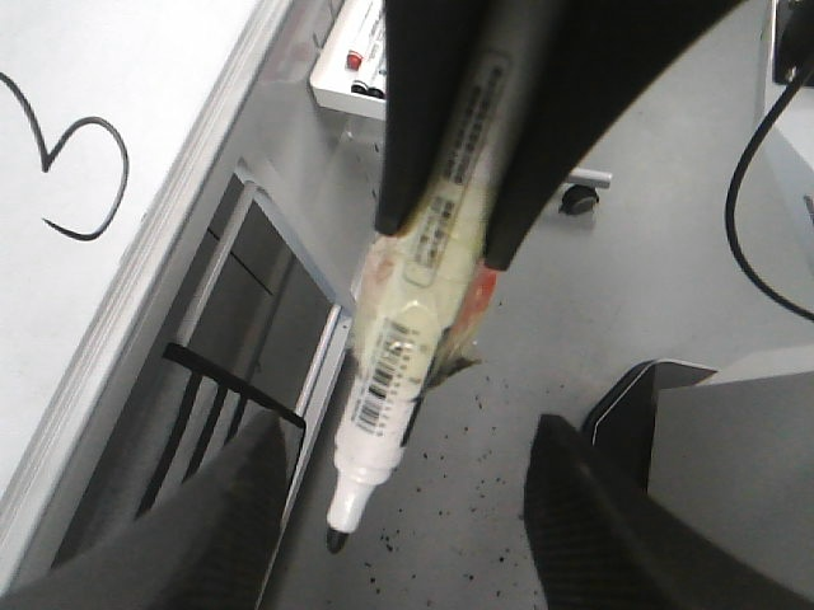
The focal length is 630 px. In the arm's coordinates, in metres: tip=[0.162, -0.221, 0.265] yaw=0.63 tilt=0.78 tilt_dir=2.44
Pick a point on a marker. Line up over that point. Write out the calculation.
Marker: at (420, 276)
Going straight down, the gripper lands at: (416, 464)
Offset right in the image: about 0.004 m
Offset up in the image: about 0.031 m
Image right, in the arm's axes = (cos(yaw), sin(yaw)) = (cos(0.63), sin(0.63)) = (0.808, 0.589)
Image up, in the arm's axes = (-sin(yaw), cos(yaw)) = (-0.589, 0.808)
Move = offset right * image right + offset up * image up = 0.004 * (0.808, 0.589) + 0.031 * (-0.589, 0.808) = (-0.015, 0.027) m
New position = tip + move = (0.162, -0.221) + (-0.015, 0.027) = (0.147, -0.194) m
Distance to move = sqrt((-0.015)^2 + 0.027^2) = 0.031 m
Lined up before the move (within 0.02 m)? 0.031 >= 0.02, so no
